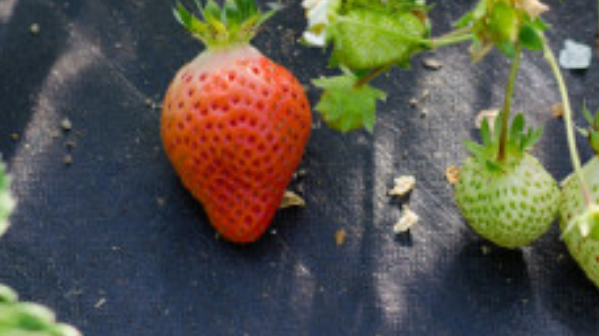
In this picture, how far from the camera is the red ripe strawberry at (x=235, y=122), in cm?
Roughly 47 cm.
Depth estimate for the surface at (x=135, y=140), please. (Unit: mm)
Roughly 494 mm.
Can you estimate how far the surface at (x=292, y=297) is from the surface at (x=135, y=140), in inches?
Roughly 2 in.
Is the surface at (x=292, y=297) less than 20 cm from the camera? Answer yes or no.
No.
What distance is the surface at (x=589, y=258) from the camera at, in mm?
Roughly 469 mm.
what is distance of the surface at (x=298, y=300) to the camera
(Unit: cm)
Roughly 47 cm.
